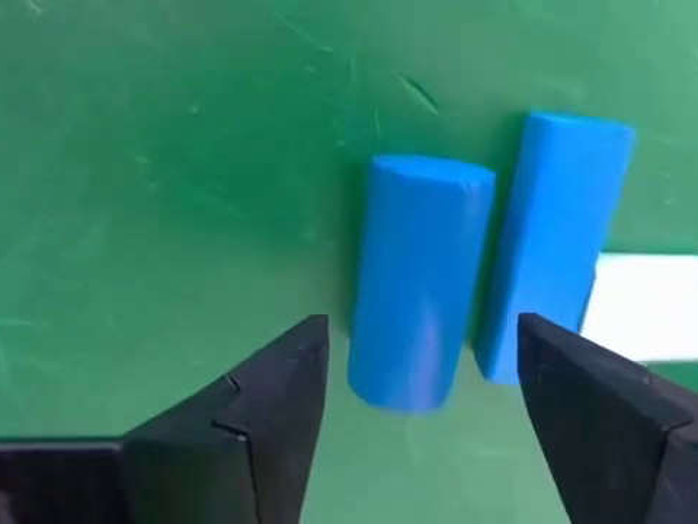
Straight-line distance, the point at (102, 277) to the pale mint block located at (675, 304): seventeen centimetres.
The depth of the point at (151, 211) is thirteen centimetres.
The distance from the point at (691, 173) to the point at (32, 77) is seventeen centimetres.
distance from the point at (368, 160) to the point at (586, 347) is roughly seven centimetres
